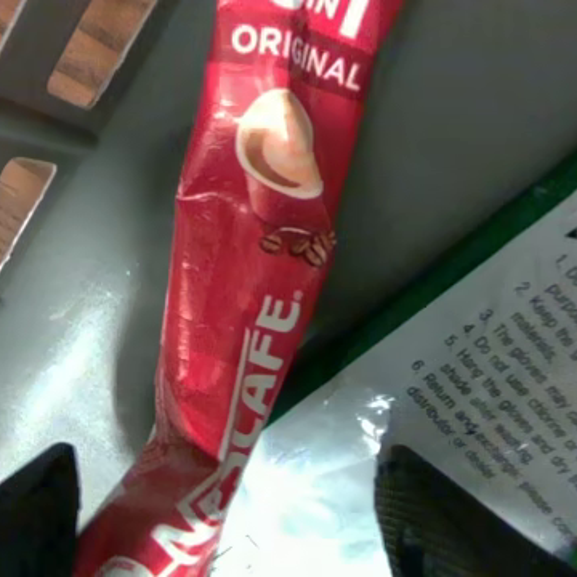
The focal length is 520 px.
1. If the green-and-white packet located at (x=542, y=369) were pushed a little toward the left edge of the frame, would it get farther from the centre?
No.
2. If someone said the red coffee stick sachet located at (x=246, y=289) is to the right of the green-and-white packet located at (x=542, y=369) in this photo, would they be right?
No.
